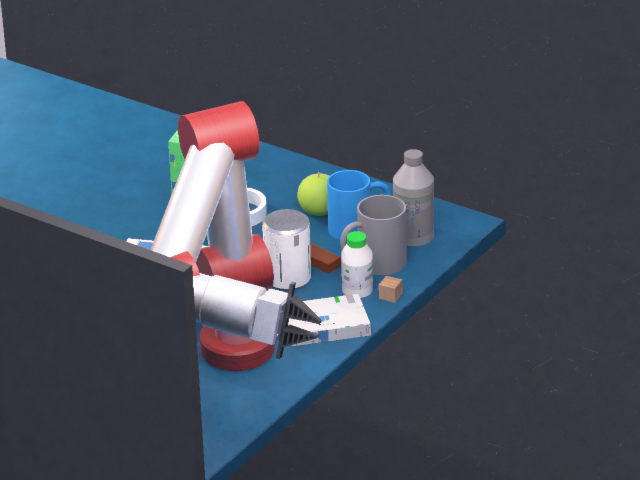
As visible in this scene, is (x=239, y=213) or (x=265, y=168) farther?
(x=265, y=168)

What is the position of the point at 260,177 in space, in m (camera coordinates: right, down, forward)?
(-0.101, -0.106, 4.354)

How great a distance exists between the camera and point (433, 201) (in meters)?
4.14

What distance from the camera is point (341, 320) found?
12.920 ft

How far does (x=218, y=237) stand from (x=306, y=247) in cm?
27.9

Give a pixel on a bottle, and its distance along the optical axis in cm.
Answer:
(357,266), 400.0 cm

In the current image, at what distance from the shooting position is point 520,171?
610.4 cm

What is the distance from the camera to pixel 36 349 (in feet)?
12.03

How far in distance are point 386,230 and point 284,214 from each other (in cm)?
16.3

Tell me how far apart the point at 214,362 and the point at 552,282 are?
1.95 m

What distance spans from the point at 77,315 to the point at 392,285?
624 mm

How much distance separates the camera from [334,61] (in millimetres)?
6597

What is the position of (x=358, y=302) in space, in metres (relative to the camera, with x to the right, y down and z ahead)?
(0.060, 0.097, 3.979)

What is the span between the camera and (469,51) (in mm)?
6626

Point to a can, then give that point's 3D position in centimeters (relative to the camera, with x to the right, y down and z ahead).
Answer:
(288, 247), at (-4.9, 1.2, 400.9)

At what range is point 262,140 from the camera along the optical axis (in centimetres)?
626.0

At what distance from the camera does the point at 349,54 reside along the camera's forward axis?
21.745 feet

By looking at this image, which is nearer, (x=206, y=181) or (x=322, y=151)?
(x=206, y=181)

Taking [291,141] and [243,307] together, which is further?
[291,141]
